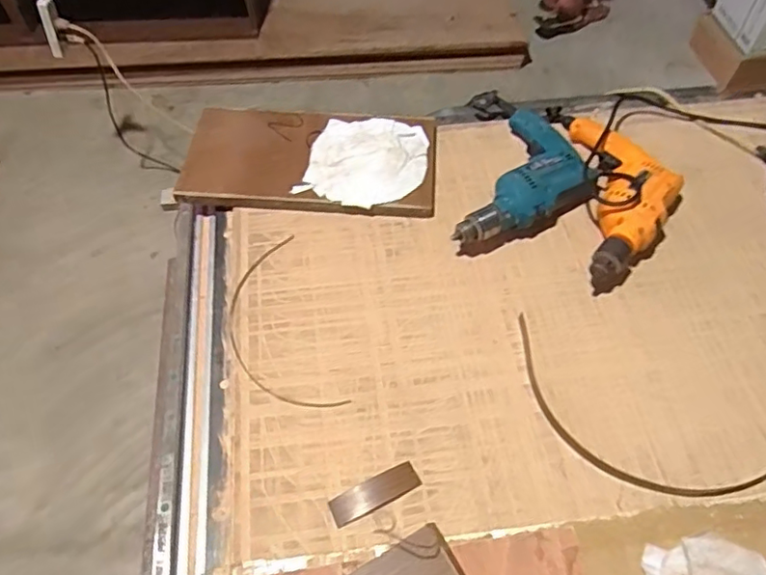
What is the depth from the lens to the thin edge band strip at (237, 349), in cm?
76.5
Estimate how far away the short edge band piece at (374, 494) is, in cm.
64.5
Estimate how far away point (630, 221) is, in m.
0.82
